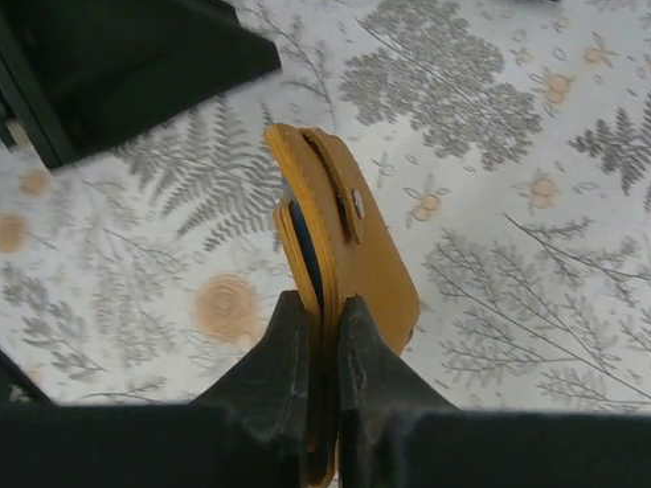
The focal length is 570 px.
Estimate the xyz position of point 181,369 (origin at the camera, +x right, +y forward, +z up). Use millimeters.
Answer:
(-85, 342, -75)

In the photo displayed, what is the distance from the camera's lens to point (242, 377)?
8.9cm

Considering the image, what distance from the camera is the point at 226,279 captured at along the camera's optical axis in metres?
0.344

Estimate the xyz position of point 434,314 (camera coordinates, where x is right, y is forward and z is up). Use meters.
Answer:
(0.058, 0.308, -0.038)

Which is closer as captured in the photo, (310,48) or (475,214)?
(475,214)

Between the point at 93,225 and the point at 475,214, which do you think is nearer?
the point at 475,214

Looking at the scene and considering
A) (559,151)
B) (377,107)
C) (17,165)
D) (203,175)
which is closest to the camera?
(559,151)

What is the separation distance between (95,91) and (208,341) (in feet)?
0.627

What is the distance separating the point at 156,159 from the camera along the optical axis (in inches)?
14.74

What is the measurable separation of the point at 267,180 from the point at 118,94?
0.168 meters

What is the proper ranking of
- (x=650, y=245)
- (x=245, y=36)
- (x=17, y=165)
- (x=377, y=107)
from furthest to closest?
1. (x=17, y=165)
2. (x=377, y=107)
3. (x=650, y=245)
4. (x=245, y=36)

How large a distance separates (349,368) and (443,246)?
22.8 centimetres

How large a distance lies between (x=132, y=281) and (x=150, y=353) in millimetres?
48

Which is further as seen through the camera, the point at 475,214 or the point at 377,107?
the point at 377,107

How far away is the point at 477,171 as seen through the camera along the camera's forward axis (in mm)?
316

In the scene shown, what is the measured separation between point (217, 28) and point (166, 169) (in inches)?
7.72

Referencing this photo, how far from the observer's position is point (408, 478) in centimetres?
3.3

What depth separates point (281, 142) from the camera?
135 millimetres

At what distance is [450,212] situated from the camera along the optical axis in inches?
12.43

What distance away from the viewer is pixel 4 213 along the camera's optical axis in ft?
1.314

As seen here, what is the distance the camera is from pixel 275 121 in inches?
14.01

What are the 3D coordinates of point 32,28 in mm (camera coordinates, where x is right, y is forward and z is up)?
(-86, 166, 63)

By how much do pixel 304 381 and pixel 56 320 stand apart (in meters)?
0.331
